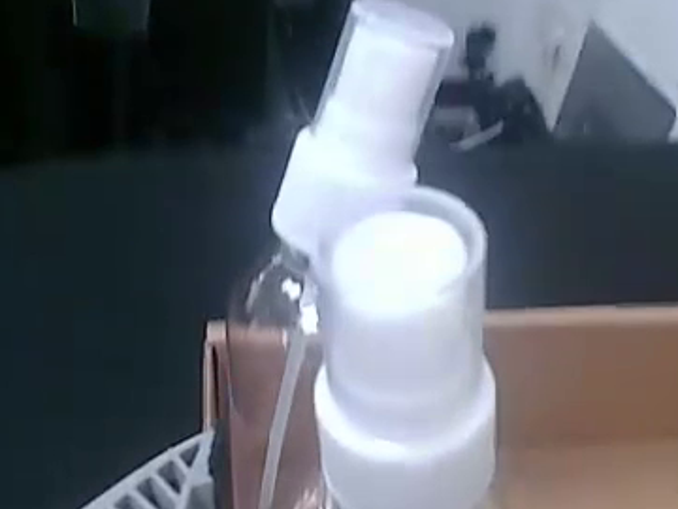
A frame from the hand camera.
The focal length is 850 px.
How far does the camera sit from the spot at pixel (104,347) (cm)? The camera is 30 cm from the spot at pixel (104,347).
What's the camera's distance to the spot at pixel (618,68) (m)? The camera is 1.21 m from the spot at pixel (618,68).
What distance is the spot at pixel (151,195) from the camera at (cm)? I'd estimate 37 cm.
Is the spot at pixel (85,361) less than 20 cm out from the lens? No.
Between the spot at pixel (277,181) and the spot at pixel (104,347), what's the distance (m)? I'd say 0.13 m.
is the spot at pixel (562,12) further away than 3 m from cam No.
